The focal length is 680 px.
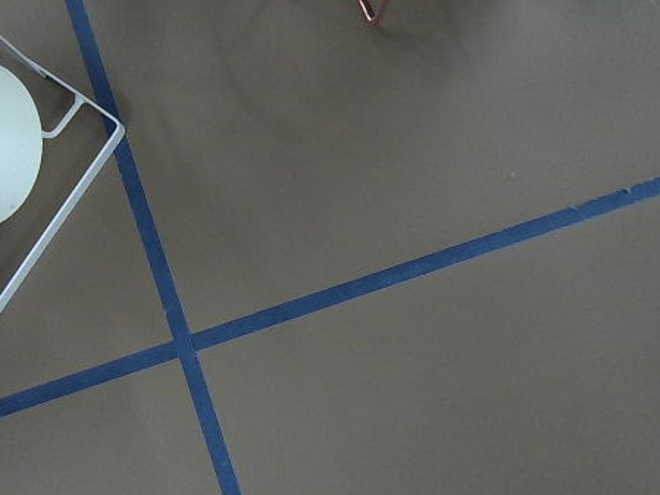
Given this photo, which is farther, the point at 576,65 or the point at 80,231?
the point at 576,65

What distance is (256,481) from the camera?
0.381 m

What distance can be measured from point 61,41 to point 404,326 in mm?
256

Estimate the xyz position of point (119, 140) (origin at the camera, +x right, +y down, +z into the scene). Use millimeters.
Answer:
(-120, -61, 381)

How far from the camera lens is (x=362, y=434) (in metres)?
0.387

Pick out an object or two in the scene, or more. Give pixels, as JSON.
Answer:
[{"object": "white wire cup rack", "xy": [121, 131]}]

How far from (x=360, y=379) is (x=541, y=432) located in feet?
0.344

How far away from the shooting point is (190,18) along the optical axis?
38.8 cm

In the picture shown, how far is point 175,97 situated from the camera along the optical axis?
38.5 centimetres

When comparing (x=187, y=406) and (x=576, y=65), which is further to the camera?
(x=576, y=65)

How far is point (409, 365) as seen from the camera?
39.1cm

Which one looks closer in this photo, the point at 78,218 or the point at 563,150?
the point at 78,218

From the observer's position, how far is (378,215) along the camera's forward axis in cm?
39.3

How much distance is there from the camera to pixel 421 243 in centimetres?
39.4

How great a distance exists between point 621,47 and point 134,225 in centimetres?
30.0

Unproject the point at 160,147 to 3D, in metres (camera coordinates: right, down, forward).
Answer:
(-0.097, -0.057, 0.384)

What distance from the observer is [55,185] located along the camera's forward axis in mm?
377

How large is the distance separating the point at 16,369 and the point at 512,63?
0.332 meters
